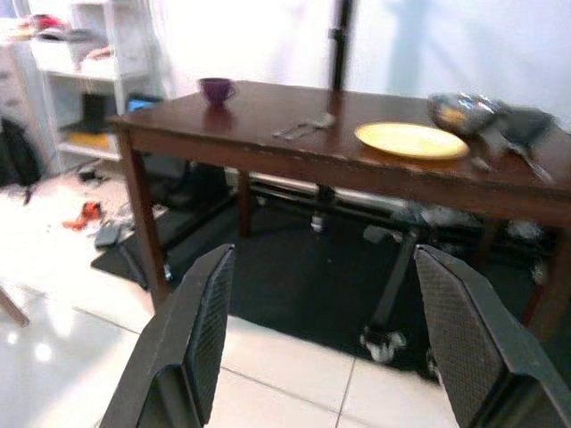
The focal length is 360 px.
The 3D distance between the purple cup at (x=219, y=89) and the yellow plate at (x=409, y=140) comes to twenty inches.
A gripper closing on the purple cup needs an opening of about three inches.
